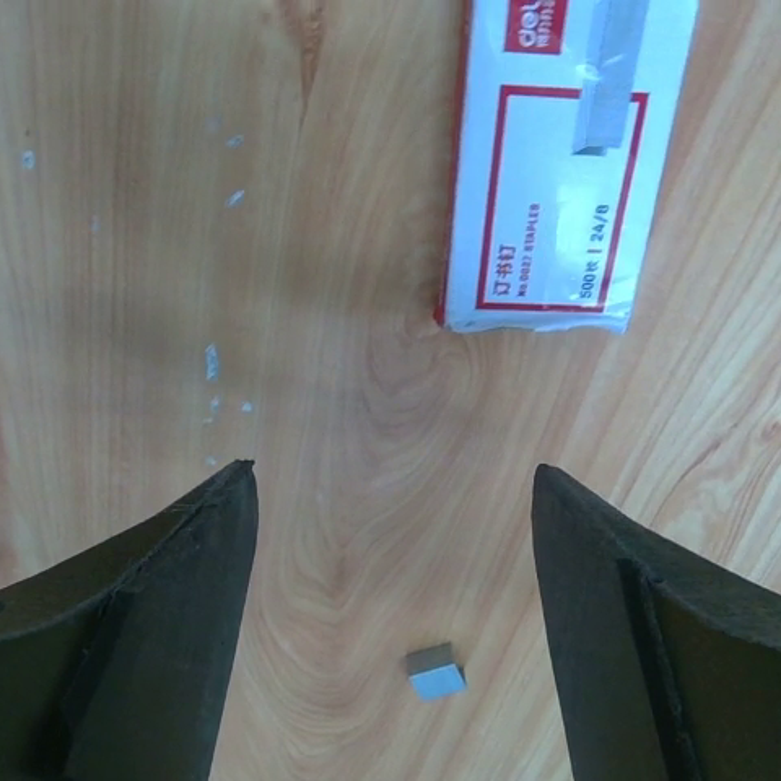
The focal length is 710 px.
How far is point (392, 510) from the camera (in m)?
0.182
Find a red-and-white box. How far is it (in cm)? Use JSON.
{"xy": [560, 163], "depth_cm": 12.9}
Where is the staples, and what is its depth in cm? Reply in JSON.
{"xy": [435, 671], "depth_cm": 20.2}
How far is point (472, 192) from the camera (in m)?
0.132
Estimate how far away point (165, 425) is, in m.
0.167
